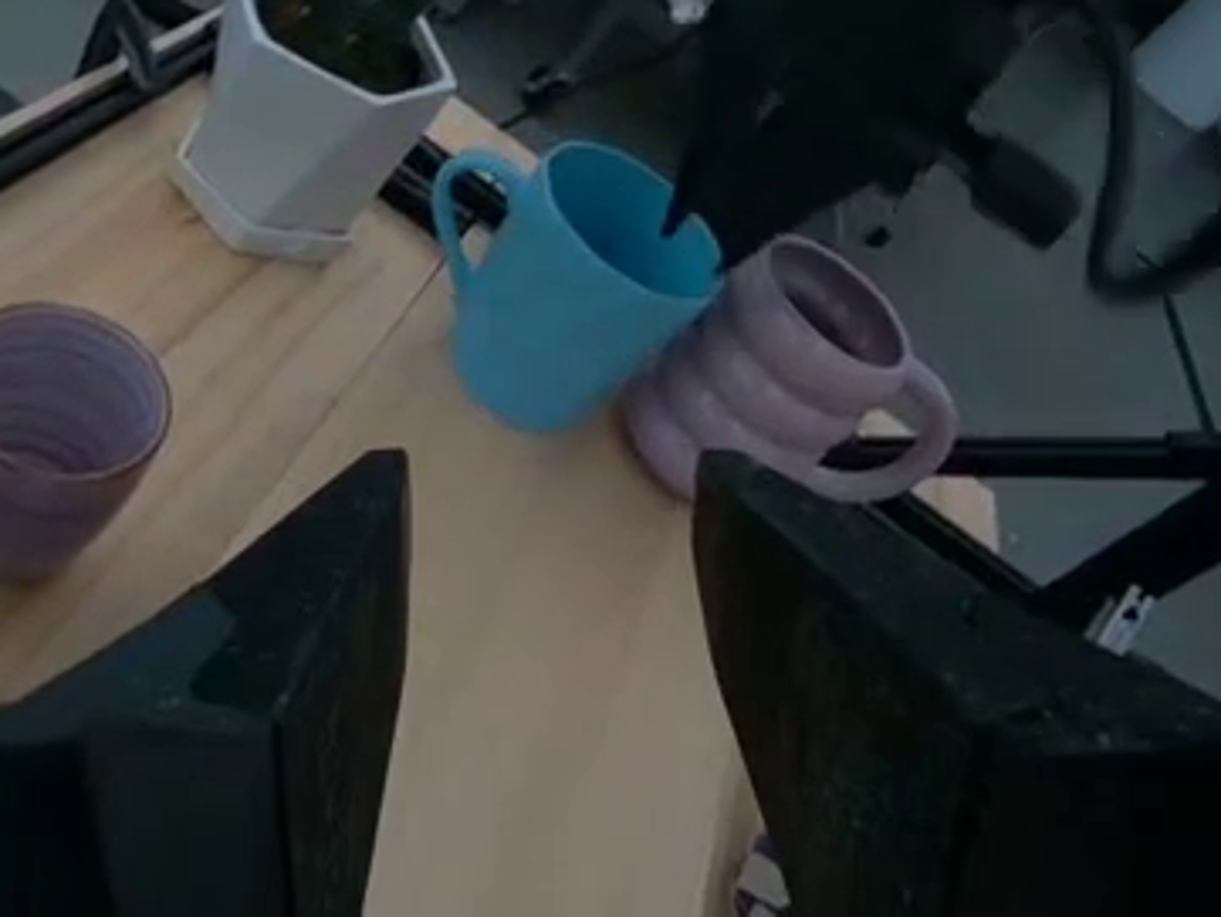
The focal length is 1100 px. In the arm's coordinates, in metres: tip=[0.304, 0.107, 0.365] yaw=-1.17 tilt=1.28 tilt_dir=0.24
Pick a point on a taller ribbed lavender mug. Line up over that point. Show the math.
Taller ribbed lavender mug: at (793, 370)
Where the gripper would land: below the image
Error right in the image: about 0.201 m
Error up in the image: about 0.253 m
Image right, in the arm's axes = (cos(yaw), sin(yaw)) = (cos(-1.17), sin(-1.17)) = (0.390, -0.921)
Image up, in the arm's axes = (-sin(yaw), cos(yaw)) = (0.921, 0.390)
Move = error right * image right + error up * image up = 0.201 * (0.390, -0.921) + 0.253 * (0.921, 0.390) = (0.311, -0.086) m
Goal = tip + move = (0.304, 0.107) + (0.311, -0.086) = (0.615, 0.021) m
Length of the move = sqrt(0.311^2 + (-0.086)^2) = 0.323 m
Lined up before moving (within 0.02 m)? 0.323 >= 0.02, so no
